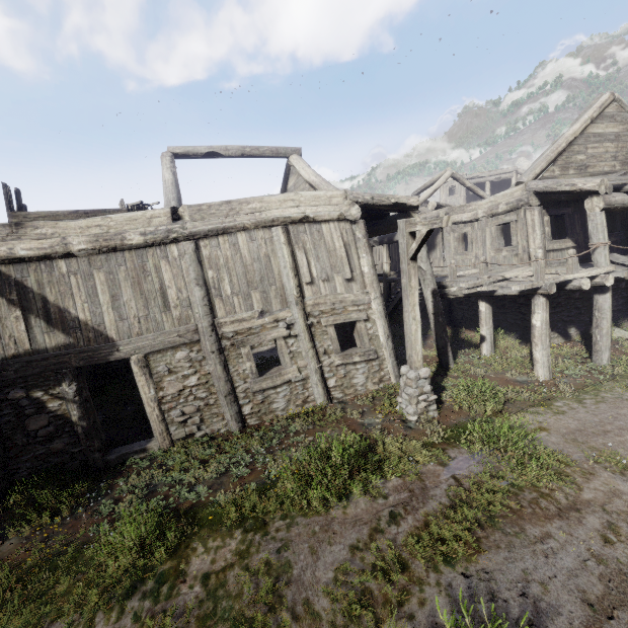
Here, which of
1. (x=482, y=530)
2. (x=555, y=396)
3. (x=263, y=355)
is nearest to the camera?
(x=482, y=530)

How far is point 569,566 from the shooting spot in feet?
13.2

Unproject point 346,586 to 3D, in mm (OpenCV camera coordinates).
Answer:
(420, 3486, 4131)

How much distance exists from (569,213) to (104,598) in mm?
16302

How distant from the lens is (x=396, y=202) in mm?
9478

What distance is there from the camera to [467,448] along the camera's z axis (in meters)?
6.37

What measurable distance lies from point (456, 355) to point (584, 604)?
8783 millimetres

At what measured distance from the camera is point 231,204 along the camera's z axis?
8.30m

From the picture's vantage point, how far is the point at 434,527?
4.72 meters

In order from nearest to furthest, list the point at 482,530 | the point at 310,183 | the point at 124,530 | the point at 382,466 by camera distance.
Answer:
the point at 482,530, the point at 124,530, the point at 382,466, the point at 310,183

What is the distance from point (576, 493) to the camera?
512 cm

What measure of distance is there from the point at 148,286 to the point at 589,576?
29.9ft

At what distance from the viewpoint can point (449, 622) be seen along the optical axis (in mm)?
3263

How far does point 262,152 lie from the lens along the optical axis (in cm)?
1275

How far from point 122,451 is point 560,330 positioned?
48.8 feet

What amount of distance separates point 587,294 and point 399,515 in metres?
12.3

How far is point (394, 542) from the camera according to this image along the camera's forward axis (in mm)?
4643

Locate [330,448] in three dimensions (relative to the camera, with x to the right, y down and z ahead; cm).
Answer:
(34, 274, 661)

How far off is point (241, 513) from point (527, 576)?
4.19m

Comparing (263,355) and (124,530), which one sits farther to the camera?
(263,355)

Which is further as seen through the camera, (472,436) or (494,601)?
(472,436)

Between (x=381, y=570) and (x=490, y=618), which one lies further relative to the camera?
(x=381, y=570)

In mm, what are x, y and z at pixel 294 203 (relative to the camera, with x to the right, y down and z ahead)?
(-540, -3027, 8844)
